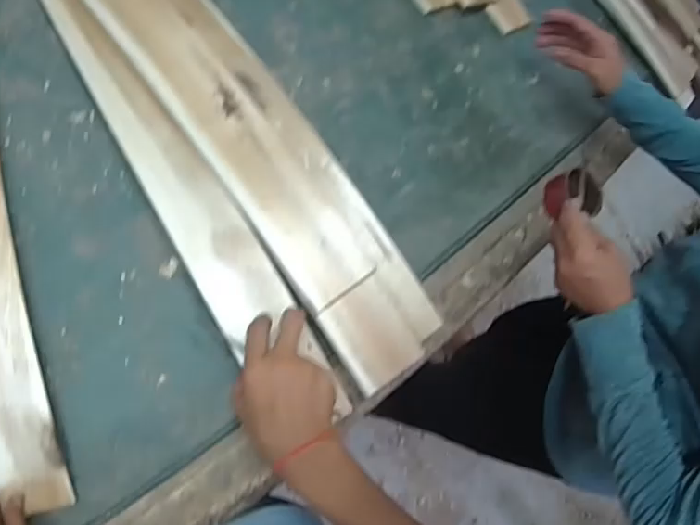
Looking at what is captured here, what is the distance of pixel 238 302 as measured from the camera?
504 millimetres

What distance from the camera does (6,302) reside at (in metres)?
0.448

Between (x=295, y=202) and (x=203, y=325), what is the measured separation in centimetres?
14.5

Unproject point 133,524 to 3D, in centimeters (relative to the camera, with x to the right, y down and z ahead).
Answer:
(-19.0, 23.8, 45.4)

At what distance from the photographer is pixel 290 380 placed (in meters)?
0.425

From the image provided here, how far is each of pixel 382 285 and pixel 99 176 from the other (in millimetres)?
301

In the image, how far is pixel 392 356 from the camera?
52.3cm

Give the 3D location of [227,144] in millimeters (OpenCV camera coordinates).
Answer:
(-110, -110, 514)

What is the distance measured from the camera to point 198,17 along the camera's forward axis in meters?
0.550

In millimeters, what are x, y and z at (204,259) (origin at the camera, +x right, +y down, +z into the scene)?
(-131, -3, 504)

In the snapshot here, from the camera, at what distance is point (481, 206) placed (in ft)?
2.142

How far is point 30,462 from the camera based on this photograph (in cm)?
42.3

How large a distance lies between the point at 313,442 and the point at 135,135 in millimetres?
329

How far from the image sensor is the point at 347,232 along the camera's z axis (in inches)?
20.84

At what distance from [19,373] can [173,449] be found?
158mm

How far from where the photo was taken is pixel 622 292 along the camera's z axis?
51.1 cm
